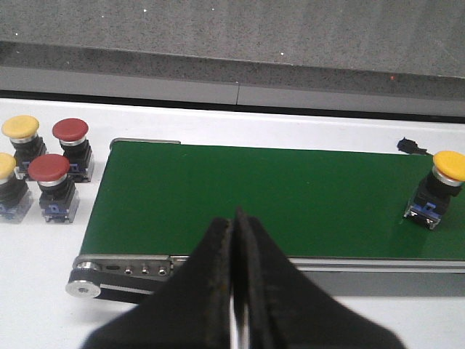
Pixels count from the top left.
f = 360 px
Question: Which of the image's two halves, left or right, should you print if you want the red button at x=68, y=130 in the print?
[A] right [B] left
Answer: B

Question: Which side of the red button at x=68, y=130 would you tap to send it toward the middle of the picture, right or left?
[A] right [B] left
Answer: B

